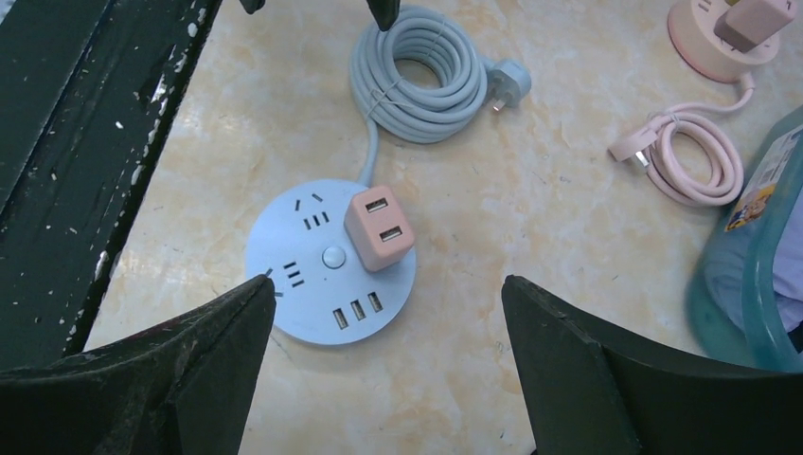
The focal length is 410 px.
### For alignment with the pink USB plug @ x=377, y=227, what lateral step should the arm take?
left: 9 mm

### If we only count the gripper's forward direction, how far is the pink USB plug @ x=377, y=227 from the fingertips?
about 65 mm

